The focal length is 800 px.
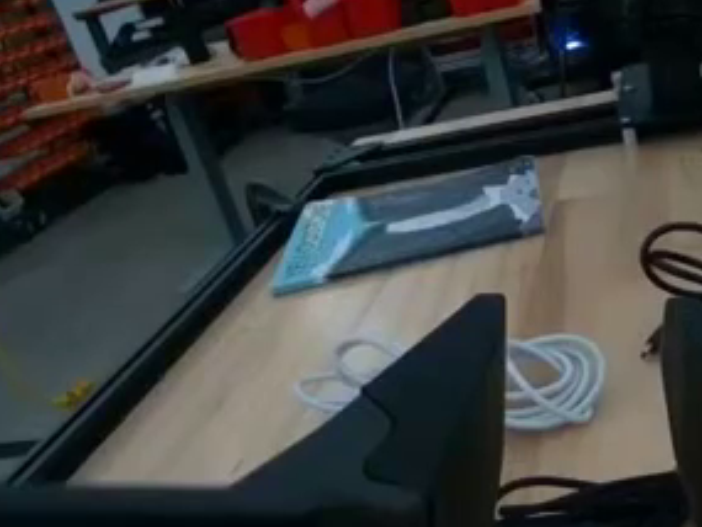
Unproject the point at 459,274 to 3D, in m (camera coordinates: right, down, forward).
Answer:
(0.079, 0.008, 0.573)

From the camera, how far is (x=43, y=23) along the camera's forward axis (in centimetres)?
496.7

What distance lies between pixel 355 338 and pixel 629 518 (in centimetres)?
23.2

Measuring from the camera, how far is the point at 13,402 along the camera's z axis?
291.7 cm

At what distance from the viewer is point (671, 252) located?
1.562 ft

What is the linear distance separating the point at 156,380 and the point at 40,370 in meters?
2.624

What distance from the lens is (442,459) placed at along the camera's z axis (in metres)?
0.065

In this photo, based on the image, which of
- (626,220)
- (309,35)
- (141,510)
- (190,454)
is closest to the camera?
(141,510)

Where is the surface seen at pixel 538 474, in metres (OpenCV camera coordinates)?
(0.086, 0.097, 0.363)

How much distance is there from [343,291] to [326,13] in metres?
1.919

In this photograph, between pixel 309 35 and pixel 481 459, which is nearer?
pixel 481 459

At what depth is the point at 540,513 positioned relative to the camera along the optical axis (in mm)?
313

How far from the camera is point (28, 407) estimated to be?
2.842 metres

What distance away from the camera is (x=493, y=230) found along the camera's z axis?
61.4cm

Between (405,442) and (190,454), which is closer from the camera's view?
(405,442)

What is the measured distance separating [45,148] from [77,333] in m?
1.986

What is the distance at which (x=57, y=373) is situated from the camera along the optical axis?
9.706ft

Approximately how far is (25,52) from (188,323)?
15.535 ft

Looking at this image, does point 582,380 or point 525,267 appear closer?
point 582,380

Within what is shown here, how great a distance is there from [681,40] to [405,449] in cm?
68.6

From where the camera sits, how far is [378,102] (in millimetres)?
3155

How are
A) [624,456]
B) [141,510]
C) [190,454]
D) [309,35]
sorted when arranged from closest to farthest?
[141,510], [624,456], [190,454], [309,35]

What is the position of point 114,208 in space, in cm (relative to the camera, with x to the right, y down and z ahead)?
(-127.8, -32.2, 482.3)
